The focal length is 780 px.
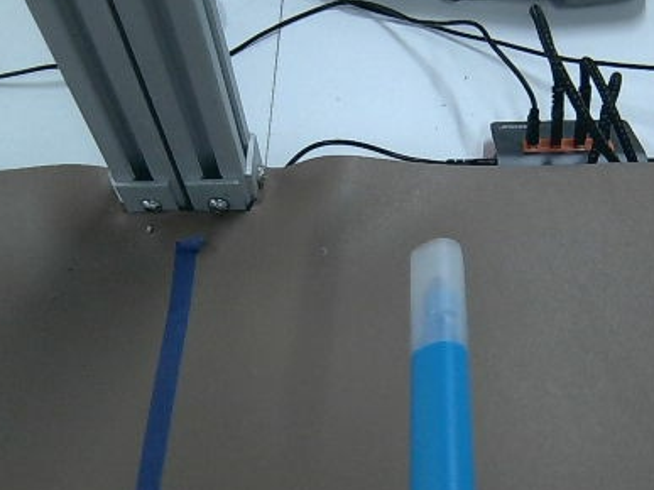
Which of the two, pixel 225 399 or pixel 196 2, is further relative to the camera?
pixel 225 399

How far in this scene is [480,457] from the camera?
0.32 metres

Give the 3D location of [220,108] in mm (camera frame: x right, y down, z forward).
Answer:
(-45, -57, 337)

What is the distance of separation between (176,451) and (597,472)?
0.574 feet

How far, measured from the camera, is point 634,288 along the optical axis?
35.3 cm

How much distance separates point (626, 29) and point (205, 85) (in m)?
0.40

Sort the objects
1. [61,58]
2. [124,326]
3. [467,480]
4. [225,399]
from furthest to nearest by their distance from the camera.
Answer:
1. [124,326]
2. [225,399]
3. [61,58]
4. [467,480]

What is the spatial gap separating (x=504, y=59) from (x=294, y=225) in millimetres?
284

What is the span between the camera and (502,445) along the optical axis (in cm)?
31.7

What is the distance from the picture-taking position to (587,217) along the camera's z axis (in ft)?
1.24

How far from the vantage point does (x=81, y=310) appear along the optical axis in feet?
1.22

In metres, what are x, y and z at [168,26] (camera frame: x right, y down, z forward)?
(-0.059, -0.082, 0.304)

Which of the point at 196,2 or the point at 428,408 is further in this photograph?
the point at 196,2

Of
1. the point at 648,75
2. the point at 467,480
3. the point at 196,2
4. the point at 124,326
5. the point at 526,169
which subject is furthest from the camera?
the point at 648,75

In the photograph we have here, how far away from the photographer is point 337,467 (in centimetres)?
31.8

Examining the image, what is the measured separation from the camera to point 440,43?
0.61 meters

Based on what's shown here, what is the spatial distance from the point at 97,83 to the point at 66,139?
10.75 inches

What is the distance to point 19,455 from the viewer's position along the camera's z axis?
334 mm

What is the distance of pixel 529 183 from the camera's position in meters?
0.39

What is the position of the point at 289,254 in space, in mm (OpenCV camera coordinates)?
(-18, 5, 378)

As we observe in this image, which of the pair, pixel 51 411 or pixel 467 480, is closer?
pixel 467 480

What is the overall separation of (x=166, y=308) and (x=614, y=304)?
207 millimetres

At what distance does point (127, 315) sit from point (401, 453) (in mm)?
143
